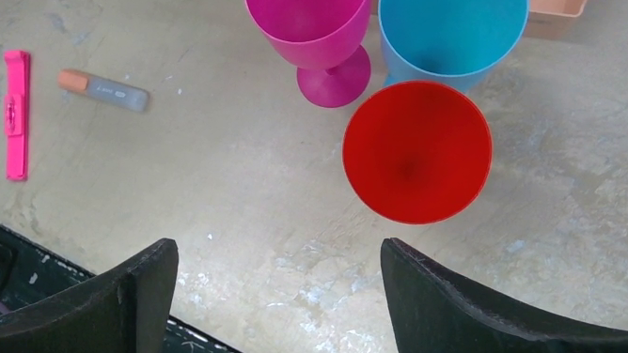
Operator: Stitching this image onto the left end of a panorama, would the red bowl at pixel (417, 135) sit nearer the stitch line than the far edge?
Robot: yes
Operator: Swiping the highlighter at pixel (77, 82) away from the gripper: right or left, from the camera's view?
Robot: left
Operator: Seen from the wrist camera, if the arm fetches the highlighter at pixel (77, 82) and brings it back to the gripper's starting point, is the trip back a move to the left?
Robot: no
